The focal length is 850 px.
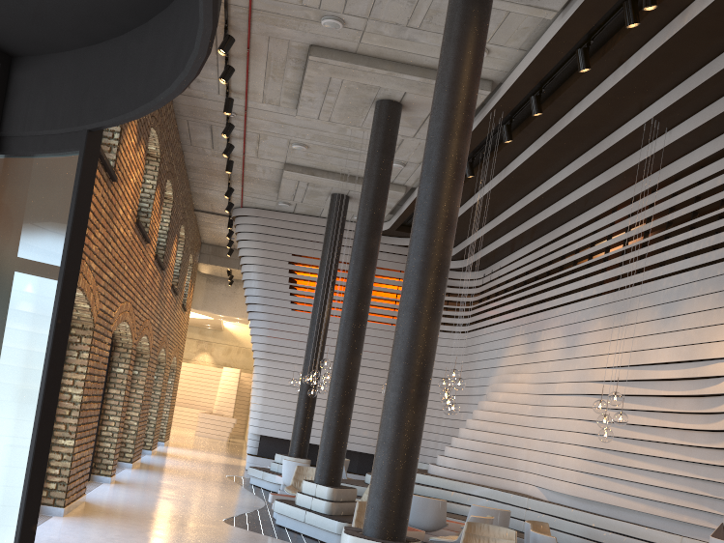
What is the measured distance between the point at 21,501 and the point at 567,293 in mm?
11988

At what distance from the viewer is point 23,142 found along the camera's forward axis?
9.70 ft

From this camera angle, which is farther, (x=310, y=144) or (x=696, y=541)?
(x=310, y=144)

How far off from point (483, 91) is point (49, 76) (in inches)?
352

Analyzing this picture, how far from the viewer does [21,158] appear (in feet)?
9.78

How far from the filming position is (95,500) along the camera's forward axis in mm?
10919

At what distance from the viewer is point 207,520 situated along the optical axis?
10904mm

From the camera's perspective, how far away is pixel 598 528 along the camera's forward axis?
11309mm

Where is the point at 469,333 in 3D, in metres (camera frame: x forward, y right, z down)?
(18.84, 2.34, 1.37)

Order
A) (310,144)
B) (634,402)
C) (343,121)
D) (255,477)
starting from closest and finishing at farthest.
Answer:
(634,402)
(343,121)
(310,144)
(255,477)

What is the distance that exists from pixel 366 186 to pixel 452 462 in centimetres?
532

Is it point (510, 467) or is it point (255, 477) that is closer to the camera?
point (510, 467)

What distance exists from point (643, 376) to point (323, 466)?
13.8 ft

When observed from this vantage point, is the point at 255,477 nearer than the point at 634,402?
No

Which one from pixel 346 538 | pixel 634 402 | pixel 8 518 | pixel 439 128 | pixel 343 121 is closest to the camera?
pixel 8 518

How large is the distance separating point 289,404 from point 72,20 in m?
17.7

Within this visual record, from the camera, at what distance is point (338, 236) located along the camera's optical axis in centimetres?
1720

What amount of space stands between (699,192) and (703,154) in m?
0.43

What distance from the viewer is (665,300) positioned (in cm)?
1038

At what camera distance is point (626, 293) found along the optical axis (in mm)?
11472

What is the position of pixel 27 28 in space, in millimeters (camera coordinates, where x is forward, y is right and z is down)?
(2772, -1059, -763)

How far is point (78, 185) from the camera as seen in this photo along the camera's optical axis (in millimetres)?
2739

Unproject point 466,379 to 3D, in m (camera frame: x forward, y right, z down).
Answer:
(18.25, 2.23, 2.30)
